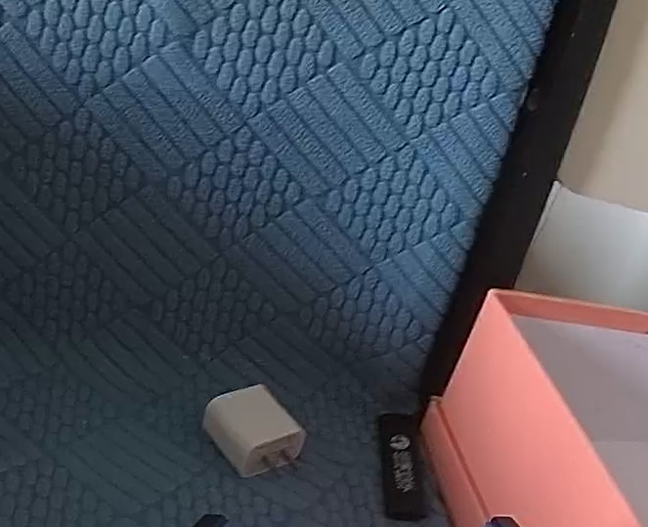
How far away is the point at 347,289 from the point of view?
47.0cm

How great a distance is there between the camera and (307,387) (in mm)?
491

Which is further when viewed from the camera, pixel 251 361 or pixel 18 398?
pixel 251 361

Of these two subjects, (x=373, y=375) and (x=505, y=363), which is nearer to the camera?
(x=505, y=363)

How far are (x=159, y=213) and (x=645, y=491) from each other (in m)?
0.40

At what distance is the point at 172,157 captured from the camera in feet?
1.36

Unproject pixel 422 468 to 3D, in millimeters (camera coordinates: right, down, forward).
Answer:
(63, 130, 450)

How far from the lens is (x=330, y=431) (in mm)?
468

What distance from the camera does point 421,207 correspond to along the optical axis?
0.44 meters

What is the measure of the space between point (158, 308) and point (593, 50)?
0.31m

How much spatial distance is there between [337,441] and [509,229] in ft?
0.57

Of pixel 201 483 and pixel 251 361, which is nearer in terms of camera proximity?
pixel 201 483

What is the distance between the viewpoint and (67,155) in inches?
15.88

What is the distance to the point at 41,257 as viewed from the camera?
42.9 cm

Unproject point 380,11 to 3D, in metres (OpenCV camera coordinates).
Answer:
(0.030, -0.142, 0.392)

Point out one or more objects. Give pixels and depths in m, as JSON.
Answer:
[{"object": "white charger plug", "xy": [256, 430], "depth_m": 0.419}, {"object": "blue quilted mat", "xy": [186, 159], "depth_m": 0.416}, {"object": "pink box", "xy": [518, 433], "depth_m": 0.384}, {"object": "small black stick", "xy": [403, 467], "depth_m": 0.446}]

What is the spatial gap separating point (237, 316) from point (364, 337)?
84 millimetres

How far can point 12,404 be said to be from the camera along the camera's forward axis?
1.344ft
